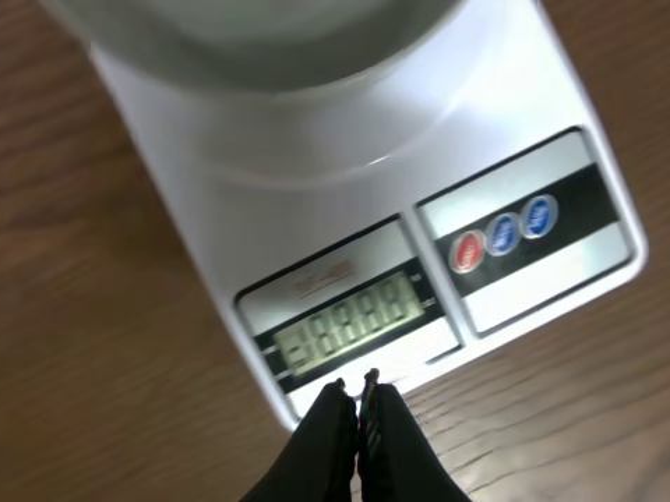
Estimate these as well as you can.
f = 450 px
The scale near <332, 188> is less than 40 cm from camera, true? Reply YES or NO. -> YES
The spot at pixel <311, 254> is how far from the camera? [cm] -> ~16.2 cm
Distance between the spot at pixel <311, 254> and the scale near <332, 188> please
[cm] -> ~2.4 cm
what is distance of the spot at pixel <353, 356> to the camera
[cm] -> ~16.6 cm
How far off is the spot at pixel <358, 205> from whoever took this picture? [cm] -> ~16.1 cm
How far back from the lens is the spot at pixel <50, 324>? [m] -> ~0.189 m
